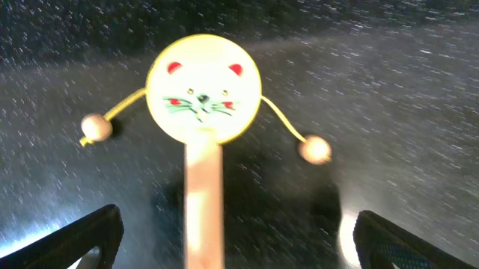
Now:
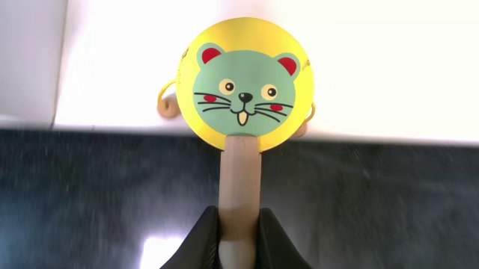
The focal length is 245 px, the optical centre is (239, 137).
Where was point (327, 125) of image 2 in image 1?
out of view
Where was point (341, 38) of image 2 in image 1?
out of view
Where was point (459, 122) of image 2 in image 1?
out of view
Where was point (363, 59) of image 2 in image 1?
out of view
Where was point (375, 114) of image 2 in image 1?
out of view
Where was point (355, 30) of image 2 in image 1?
out of view
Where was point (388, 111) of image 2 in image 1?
out of view
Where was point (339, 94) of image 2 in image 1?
out of view
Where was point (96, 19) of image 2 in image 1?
out of view
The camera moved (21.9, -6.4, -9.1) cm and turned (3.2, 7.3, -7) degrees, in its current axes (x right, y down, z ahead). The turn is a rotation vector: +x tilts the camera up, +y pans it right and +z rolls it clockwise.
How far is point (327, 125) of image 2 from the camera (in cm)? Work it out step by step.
Match in image 1: out of view, so can't triangulate
Depth by eye ≈ 16.6 cm
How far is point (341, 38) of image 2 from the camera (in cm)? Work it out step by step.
Match in image 1: out of view, so can't triangulate
Depth by eye ≈ 17.1 cm
